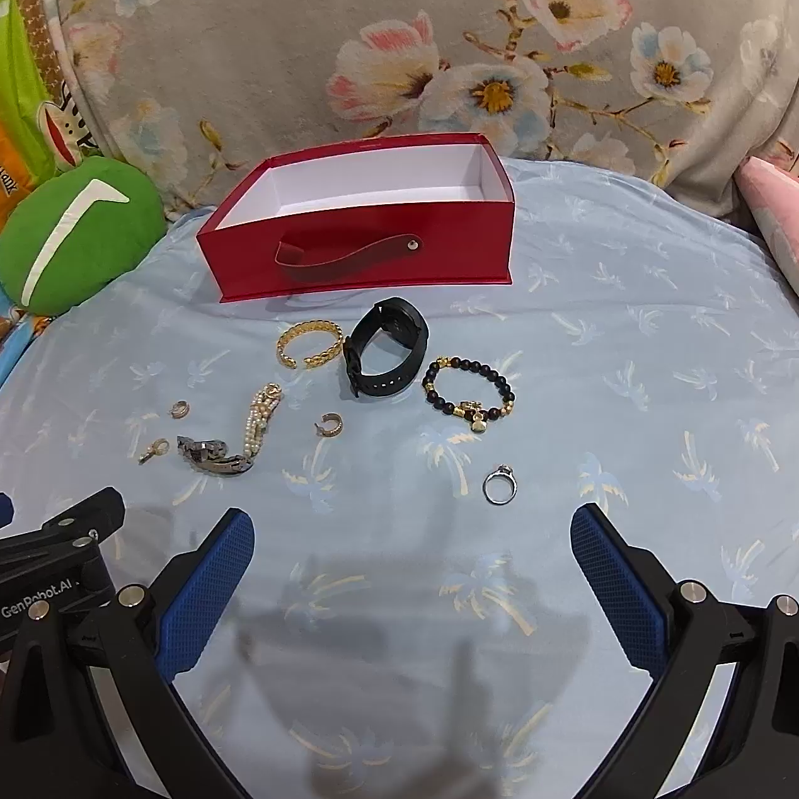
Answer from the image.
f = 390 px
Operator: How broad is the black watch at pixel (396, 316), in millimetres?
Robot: 75 millimetres
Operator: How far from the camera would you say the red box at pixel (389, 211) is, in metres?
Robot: 0.322 metres
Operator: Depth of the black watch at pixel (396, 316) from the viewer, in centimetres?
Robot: 29.9 centimetres
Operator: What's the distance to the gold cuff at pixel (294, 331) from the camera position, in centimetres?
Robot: 34.2 centimetres
